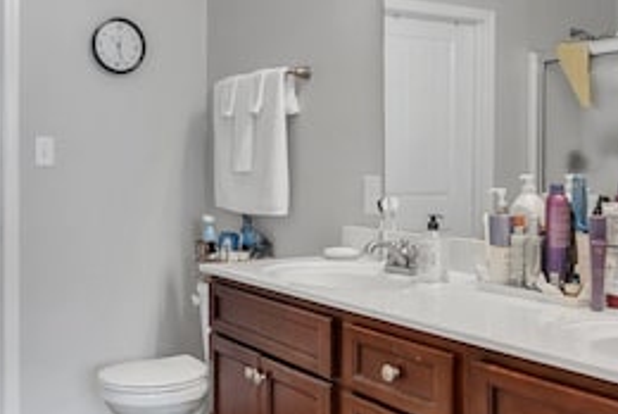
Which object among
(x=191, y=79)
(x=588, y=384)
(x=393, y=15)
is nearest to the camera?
(x=588, y=384)

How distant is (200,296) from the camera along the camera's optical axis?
2.86 metres

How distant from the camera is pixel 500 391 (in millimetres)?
1360

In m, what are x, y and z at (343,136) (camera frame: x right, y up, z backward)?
(0.11, 0.24, -2.55)

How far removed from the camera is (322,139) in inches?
104

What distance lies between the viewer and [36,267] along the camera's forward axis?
297 cm

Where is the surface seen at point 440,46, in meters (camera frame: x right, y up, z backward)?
(0.37, 0.46, -2.19)

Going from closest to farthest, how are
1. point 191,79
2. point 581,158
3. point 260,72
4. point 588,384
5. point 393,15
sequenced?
point 588,384
point 581,158
point 393,15
point 260,72
point 191,79

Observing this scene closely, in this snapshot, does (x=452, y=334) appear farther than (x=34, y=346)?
No

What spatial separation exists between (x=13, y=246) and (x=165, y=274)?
674mm

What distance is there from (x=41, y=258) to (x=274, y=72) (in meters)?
1.20

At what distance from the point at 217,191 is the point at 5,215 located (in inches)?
32.8

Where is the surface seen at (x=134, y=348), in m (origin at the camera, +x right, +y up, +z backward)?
(-0.75, -0.59, -3.23)

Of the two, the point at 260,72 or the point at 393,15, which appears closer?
the point at 393,15

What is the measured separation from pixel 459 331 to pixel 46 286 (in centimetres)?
206

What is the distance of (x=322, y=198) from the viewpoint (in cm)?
266

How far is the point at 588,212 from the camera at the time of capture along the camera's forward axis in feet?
5.97

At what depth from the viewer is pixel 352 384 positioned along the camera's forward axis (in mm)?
1697

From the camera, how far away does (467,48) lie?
212cm

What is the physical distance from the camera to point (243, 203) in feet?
9.44

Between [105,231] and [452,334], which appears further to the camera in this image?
[105,231]

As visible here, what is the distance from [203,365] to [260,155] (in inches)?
31.6

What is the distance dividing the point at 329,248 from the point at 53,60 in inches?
53.7
